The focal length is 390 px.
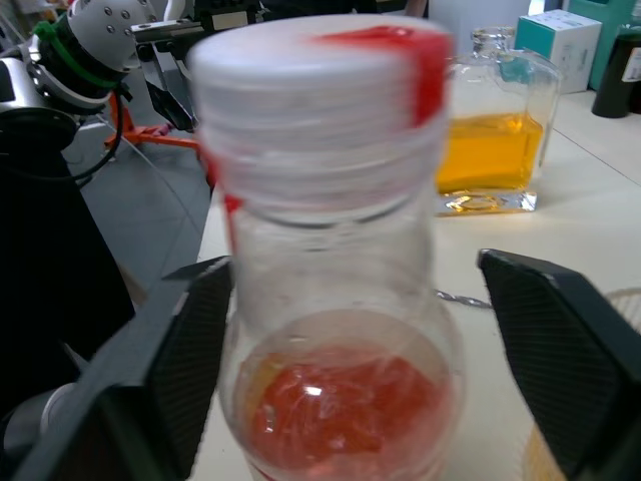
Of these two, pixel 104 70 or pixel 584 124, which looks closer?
pixel 104 70

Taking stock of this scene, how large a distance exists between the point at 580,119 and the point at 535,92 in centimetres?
23.3

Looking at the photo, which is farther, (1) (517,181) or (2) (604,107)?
(2) (604,107)

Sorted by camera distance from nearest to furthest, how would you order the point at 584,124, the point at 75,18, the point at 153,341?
the point at 153,341 → the point at 75,18 → the point at 584,124

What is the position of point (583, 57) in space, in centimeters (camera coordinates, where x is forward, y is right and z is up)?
(49.4, 33.1, 22.5)

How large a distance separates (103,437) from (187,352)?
1.7 cm

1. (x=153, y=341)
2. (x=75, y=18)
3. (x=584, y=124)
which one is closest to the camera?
(x=153, y=341)

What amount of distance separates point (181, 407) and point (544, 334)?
6.6 centimetres

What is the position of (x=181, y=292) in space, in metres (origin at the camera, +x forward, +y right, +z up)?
(0.072, -0.025, -0.010)

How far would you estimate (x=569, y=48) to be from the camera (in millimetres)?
487

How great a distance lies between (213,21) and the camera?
0.744ft

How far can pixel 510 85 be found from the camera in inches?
11.23

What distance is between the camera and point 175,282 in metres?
0.08

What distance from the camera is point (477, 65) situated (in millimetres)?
294

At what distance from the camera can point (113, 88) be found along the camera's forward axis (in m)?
0.32

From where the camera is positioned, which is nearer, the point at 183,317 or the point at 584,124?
the point at 183,317

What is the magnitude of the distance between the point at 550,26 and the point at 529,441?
50.8 cm

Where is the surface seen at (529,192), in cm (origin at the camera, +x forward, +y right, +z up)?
(32.6, 17.3, 3.6)

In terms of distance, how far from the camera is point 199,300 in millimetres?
75

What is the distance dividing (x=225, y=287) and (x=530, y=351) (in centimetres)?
6.5

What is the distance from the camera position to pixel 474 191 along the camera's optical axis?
0.33 m

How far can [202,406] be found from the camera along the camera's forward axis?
0.236ft
